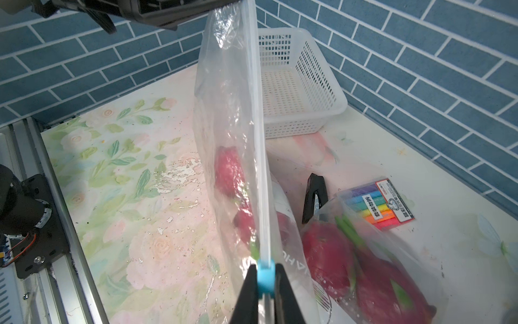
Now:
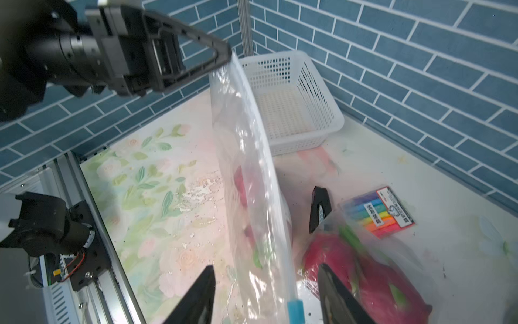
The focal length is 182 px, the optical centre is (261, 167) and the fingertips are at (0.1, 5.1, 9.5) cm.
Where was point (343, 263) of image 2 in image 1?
[340, 257]
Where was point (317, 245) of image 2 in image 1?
[313, 235]
